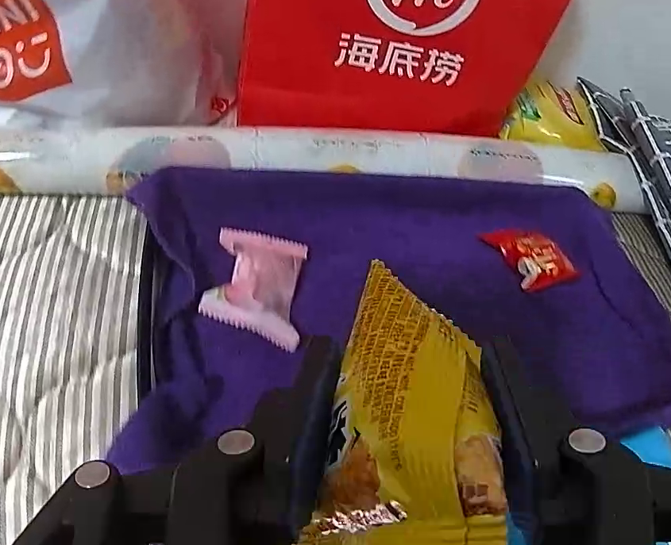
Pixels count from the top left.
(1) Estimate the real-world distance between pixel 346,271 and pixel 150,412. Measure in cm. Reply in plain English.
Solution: As the crow flies, pixel 346,271 to pixel 150,412 is 15.4 centimeters.
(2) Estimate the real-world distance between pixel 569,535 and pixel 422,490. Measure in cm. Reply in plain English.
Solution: As the crow flies, pixel 569,535 to pixel 422,490 is 2.6 centimeters.
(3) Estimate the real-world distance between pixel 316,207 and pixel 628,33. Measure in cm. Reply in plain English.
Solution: As the crow flies, pixel 316,207 to pixel 628,33 is 42.8 centimeters.
